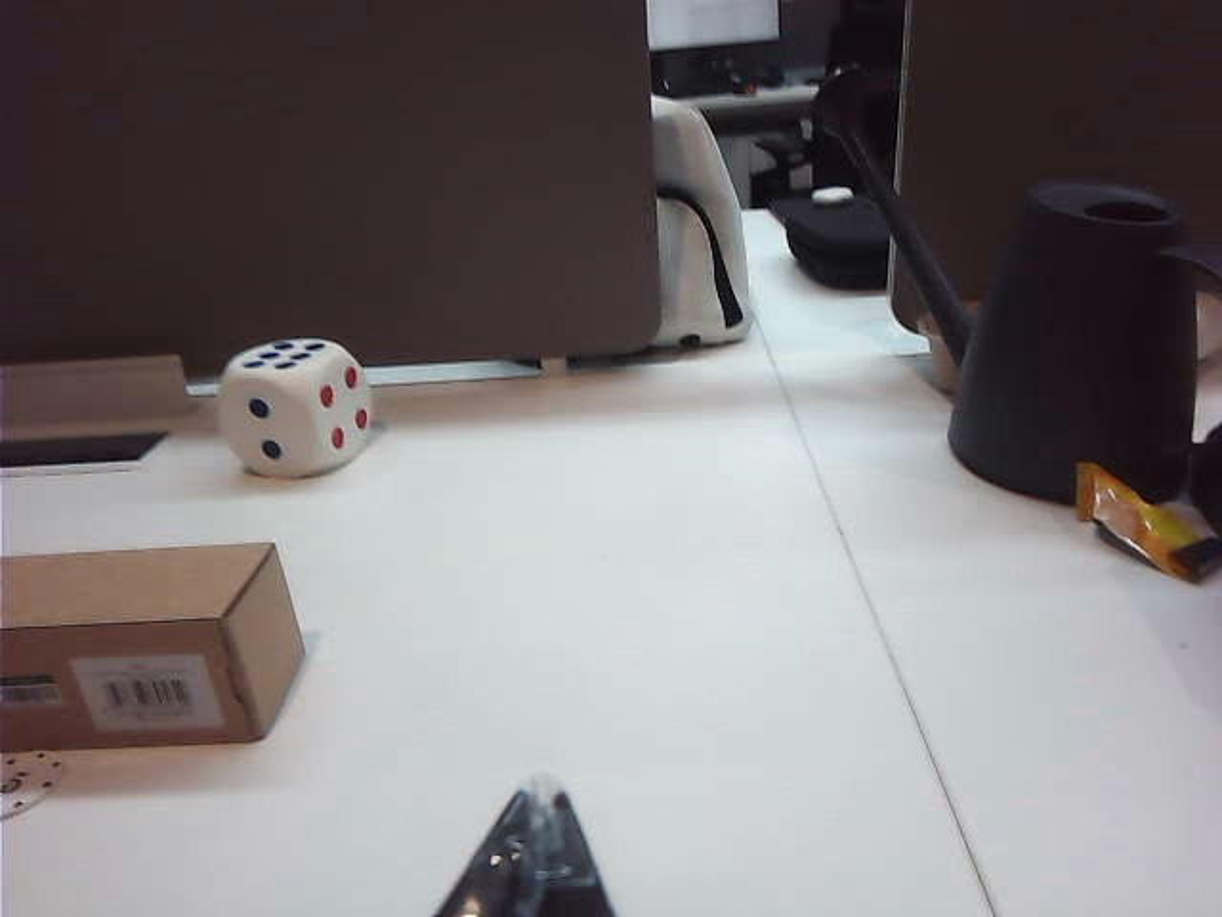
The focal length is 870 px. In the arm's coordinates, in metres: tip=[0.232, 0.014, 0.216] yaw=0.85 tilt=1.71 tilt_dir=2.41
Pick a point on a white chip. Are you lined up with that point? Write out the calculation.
White chip: pixel (21, 782)
Where the gripper would land if lowered straight down: below the image
Offset right in the image ≈ -0.276 m
Offset up in the image ≈ 0.217 m
Image right, in the arm's axes = (cos(yaw), sin(yaw)) = (cos(0.85), sin(0.85)) = (0.660, 0.751)
Image up, in the arm's axes = (-sin(yaw), cos(yaw)) = (-0.751, 0.660)
Move = offset right · image right + offset up · image up = -0.276 · (0.660, 0.751) + 0.217 · (-0.751, 0.660) = (-0.345, -0.064) m
Target = tip + move = (0.232, 0.014) + (-0.345, -0.064) = (-0.113, -0.050) m
Distance to move = √((-0.345)² + (-0.064)²) = 0.351 m
Lined up (within 0.02 m)? 0.351 ≥ 0.02, so no
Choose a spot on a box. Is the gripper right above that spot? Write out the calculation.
Box: pixel (134, 640)
Where the gripper would land if lowered straight down: below the image
Offset right in the image ≈ -0.216 m
Offset up in the image ≈ 0.236 m
Image right, in the arm's axes = (cos(yaw), sin(yaw)) = (cos(0.85), sin(0.85)) = (0.660, 0.751)
Image up, in the arm's axes = (-sin(yaw), cos(yaw)) = (-0.751, 0.660)
Move = offset right · image right + offset up · image up = -0.216 · (0.660, 0.751) + 0.236 · (-0.751, 0.660) = (-0.320, -0.006) m
Target = tip + move = (0.232, 0.014) + (-0.320, -0.006) = (-0.088, 0.008) m
Distance to move = √((-0.320)² + (-0.006)²) = 0.320 m
Lined up (within 0.02 m)? 0.320 ≥ 0.02, so no
